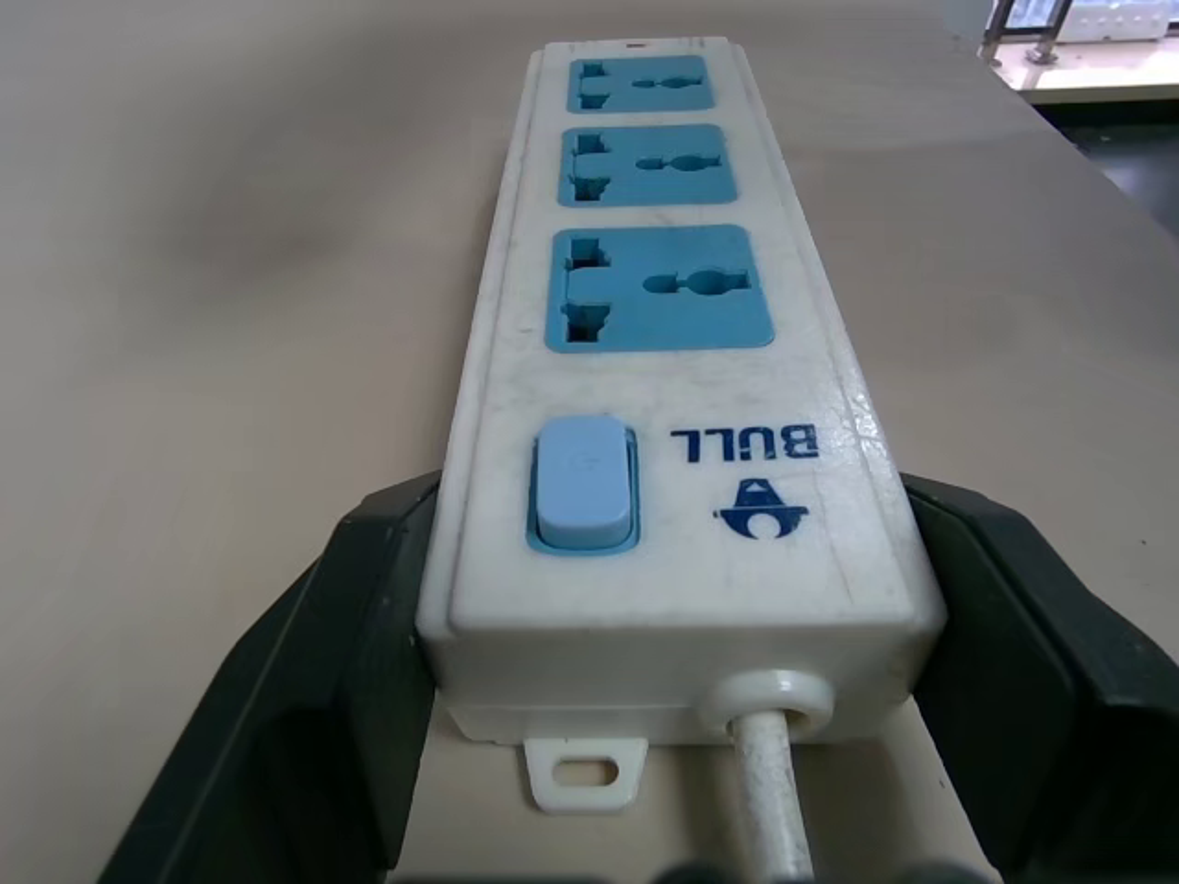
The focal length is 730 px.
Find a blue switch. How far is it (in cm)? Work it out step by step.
Position in the image: (583, 452)
Endpoints: (535, 483), (630, 483)
Span in pixels = 630 − 535 = 95 px
Actual span ≈ 1.1 cm
Depth = focal length × actual span ÷ span in pixels = 730 × 1.1 ÷ 95 = 8.5 cm
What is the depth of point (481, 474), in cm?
8.9
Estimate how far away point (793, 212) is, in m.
0.128
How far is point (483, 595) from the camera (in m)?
0.075
